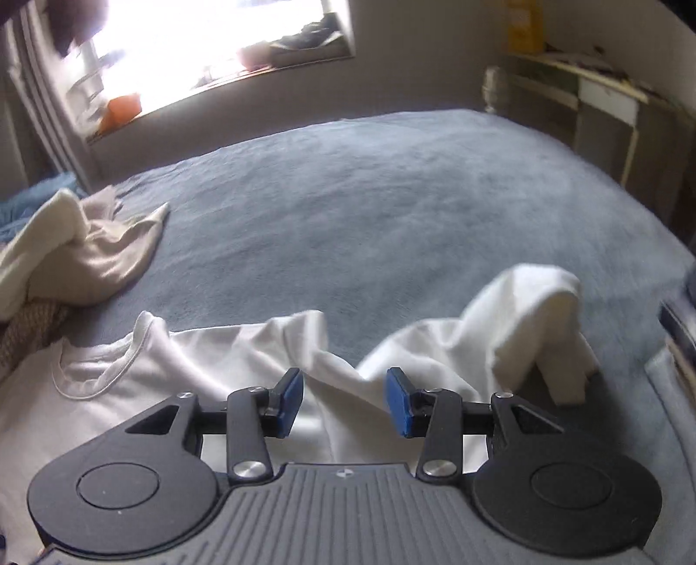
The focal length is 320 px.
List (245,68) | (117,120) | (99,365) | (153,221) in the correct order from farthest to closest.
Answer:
(245,68)
(117,120)
(153,221)
(99,365)

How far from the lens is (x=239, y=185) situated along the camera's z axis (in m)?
0.522

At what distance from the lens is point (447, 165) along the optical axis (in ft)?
1.537

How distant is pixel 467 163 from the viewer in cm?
47.4

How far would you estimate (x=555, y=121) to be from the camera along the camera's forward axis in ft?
3.277

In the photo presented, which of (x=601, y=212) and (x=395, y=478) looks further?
(x=601, y=212)

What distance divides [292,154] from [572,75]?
1093 mm

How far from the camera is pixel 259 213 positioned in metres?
0.436

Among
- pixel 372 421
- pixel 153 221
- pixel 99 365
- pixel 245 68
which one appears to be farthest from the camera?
pixel 245 68

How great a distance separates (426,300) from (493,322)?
0.249 ft

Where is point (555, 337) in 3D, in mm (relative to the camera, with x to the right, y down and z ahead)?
(146, 28, 191)

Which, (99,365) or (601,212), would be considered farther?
(601,212)

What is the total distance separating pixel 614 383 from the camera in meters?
0.190

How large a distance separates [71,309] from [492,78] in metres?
1.086

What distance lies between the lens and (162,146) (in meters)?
1.233

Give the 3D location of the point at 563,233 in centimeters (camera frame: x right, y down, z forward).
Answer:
(26.5, -7.9, 32.7)

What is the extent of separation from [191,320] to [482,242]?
12.57 inches

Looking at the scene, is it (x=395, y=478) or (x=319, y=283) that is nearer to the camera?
(x=395, y=478)

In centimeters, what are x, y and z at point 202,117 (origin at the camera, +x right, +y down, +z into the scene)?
(-64.4, -81.0, 119.2)

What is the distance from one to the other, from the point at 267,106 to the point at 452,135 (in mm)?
991

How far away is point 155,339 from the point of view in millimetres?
282

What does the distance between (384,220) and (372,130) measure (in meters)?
0.370

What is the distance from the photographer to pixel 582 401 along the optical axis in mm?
189
